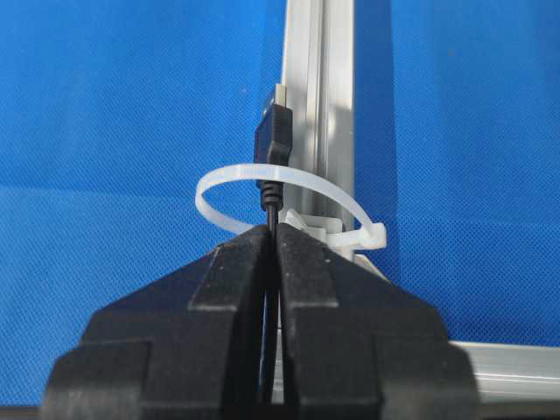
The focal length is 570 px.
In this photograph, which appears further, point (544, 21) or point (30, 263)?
point (544, 21)

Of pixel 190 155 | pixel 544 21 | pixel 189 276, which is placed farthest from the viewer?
pixel 544 21

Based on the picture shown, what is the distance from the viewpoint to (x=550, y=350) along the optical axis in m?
0.185

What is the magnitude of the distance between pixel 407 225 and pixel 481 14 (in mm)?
127

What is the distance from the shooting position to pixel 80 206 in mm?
235

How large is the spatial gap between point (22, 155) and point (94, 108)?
37 millimetres

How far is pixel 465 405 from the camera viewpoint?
65mm

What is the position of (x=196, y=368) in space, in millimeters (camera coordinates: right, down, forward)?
(-10, 18, 69)

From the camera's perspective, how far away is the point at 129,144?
24.8cm

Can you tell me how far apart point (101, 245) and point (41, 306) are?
0.032 meters

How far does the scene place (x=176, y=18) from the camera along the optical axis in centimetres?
28.0

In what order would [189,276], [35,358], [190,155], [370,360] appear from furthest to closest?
[190,155]
[35,358]
[189,276]
[370,360]

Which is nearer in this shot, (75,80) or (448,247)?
(448,247)

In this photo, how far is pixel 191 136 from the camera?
0.250 meters

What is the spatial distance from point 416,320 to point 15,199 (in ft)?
0.665

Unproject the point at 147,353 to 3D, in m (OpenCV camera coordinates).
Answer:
(-0.016, 0.017, 0.071)

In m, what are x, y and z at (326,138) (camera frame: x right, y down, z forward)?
(0.020, -0.031, 0.221)

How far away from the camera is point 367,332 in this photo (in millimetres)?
76

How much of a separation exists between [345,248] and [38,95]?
0.162 meters

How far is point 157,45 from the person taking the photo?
0.895 feet

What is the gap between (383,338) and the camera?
7.5 cm

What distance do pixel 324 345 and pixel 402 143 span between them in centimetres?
19.0

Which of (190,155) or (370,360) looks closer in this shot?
(370,360)
